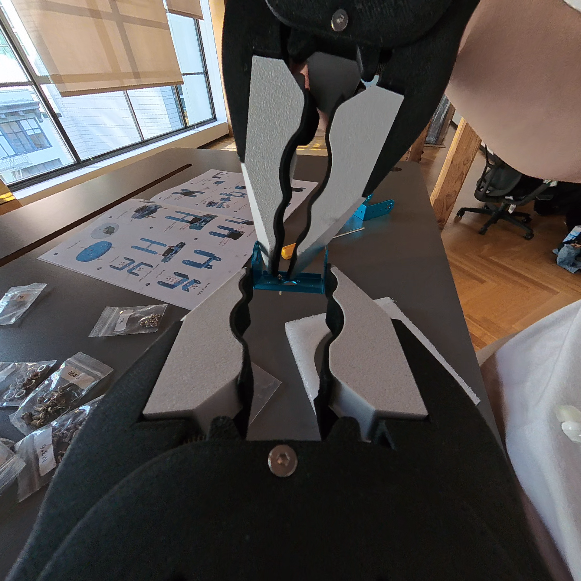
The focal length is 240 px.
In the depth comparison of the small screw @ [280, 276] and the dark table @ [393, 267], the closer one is the small screw.
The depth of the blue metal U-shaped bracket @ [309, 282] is 0.15 m.
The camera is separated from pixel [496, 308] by 1.74 m.
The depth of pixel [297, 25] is 0.09 m.
